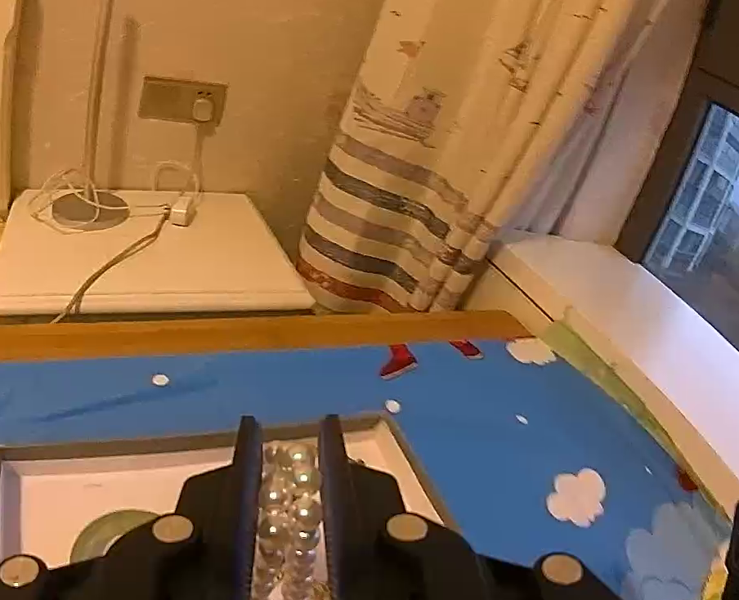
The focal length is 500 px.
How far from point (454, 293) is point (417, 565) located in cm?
68.5

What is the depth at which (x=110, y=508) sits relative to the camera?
0.270 m

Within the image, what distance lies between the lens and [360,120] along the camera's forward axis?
843 millimetres

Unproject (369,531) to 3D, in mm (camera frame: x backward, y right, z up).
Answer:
(-81, 1, -40)

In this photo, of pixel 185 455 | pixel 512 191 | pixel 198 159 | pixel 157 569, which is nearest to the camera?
pixel 157 569

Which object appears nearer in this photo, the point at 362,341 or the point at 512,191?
the point at 362,341

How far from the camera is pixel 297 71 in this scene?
99.6 centimetres

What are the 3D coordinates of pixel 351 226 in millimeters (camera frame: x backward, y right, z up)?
(-880, -30, 128)

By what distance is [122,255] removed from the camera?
754mm

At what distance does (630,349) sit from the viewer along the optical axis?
582 millimetres

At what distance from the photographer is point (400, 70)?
2.544ft

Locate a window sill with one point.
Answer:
(702,360)

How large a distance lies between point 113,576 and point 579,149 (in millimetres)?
839

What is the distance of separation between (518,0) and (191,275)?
0.696 metres

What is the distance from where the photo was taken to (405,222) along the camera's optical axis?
0.894m

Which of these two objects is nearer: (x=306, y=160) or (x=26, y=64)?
(x=26, y=64)

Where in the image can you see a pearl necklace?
(291,532)

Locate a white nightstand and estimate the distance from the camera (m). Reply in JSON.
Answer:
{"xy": [146, 254], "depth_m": 0.781}

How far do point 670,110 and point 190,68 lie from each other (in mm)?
962

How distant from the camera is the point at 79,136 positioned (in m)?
0.848
